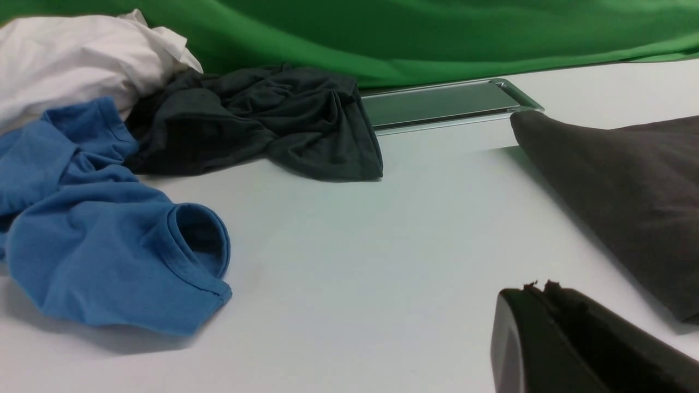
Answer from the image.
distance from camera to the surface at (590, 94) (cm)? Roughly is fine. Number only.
60
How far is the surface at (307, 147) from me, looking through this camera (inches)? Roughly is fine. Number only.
20
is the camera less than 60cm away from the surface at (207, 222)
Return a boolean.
true
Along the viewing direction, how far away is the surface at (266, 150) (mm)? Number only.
509
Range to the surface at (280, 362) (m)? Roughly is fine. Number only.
0.29
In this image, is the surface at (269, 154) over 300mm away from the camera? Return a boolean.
true
